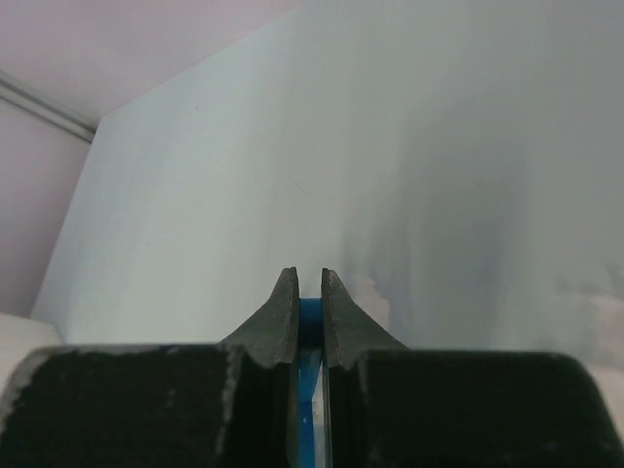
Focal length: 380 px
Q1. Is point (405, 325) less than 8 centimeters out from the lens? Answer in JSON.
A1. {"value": false}

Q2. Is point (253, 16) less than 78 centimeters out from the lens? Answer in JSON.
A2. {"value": true}

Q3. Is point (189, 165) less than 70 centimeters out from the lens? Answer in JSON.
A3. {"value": true}

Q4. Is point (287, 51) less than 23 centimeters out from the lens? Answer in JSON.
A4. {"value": false}

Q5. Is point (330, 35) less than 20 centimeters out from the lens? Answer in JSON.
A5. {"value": false}

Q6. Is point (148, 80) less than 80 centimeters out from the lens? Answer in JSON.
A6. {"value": true}

